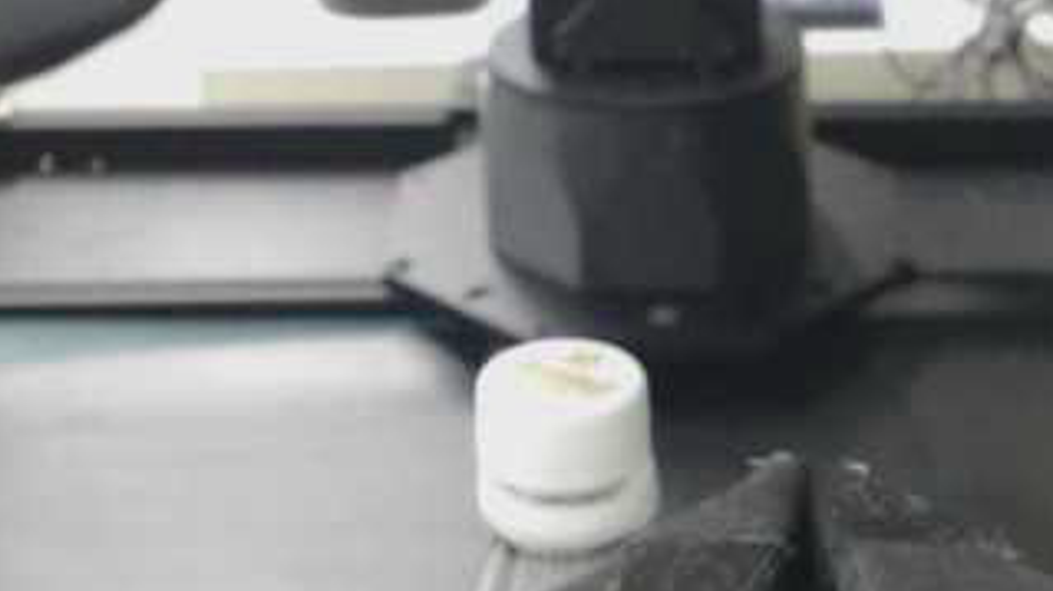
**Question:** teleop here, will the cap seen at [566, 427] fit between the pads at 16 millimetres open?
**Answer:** No.

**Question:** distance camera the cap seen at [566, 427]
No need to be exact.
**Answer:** Close to 38 centimetres.

